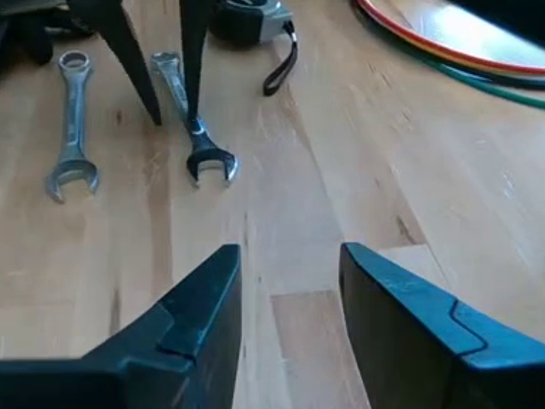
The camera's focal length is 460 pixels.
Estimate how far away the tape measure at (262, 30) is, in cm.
36.6
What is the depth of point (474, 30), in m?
0.412
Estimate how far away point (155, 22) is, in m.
0.393
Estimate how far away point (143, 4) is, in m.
0.416
